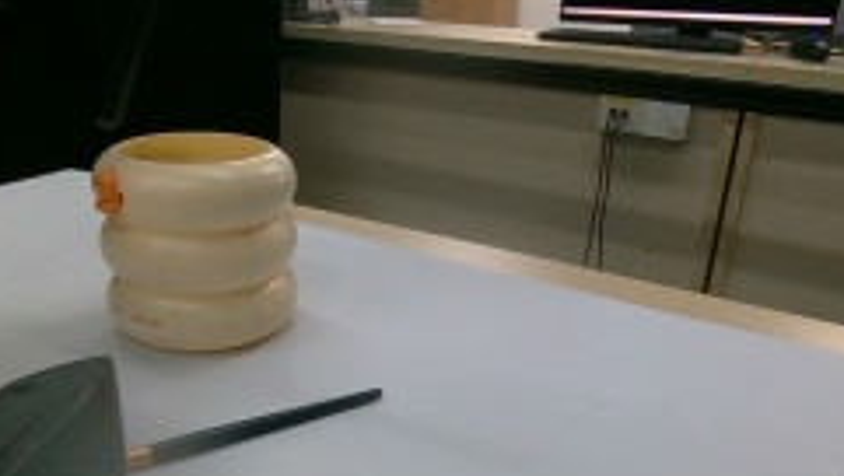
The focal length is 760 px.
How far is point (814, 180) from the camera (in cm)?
140.4
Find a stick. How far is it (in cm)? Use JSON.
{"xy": [253, 428], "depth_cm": 33.2}
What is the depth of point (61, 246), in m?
0.537
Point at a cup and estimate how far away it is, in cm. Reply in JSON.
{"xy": [197, 239], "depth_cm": 36.9}
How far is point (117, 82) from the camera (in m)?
0.347
